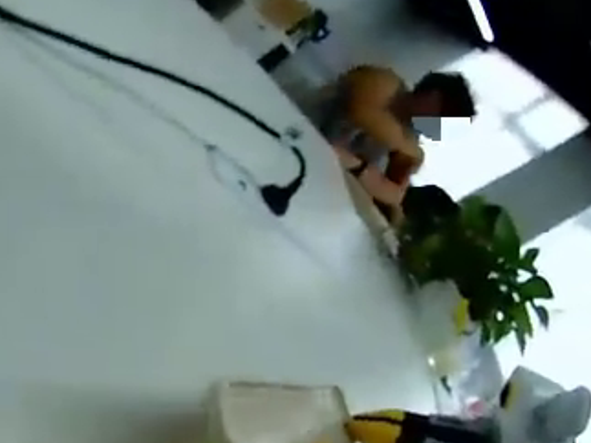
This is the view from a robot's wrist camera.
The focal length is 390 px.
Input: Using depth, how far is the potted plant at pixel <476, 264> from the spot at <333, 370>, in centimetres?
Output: 65.7 centimetres
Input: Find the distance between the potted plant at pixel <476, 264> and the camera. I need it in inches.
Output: 33.3 inches
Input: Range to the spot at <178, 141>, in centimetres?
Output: 30.5 centimetres
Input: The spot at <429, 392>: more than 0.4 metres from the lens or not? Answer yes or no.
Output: yes
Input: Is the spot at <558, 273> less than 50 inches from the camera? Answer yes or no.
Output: no
